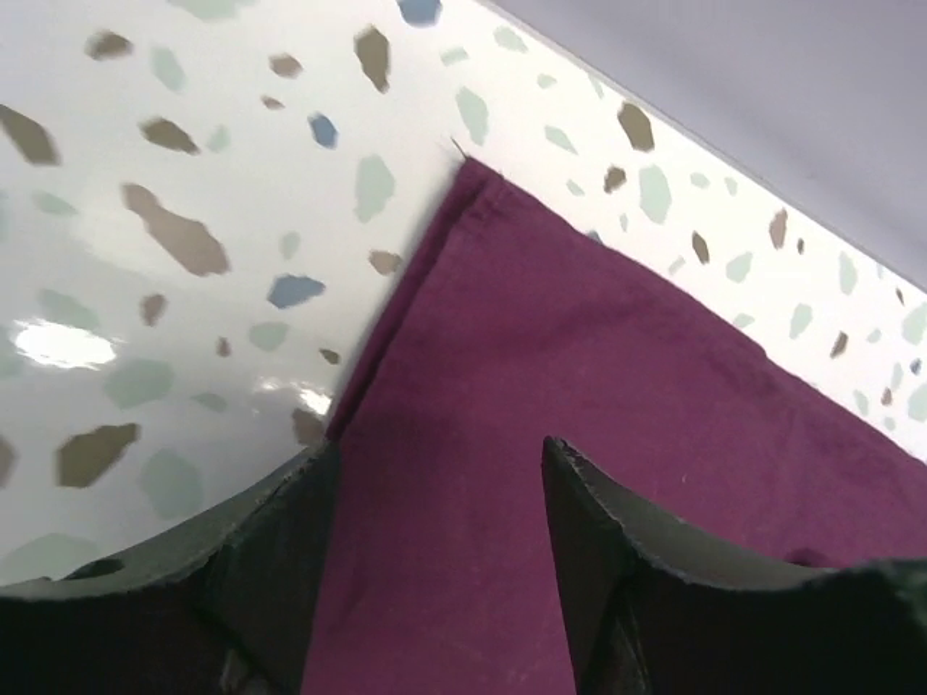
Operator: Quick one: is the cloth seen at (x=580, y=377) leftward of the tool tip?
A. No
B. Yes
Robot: A
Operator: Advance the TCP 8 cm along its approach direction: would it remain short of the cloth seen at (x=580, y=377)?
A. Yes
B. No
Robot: B
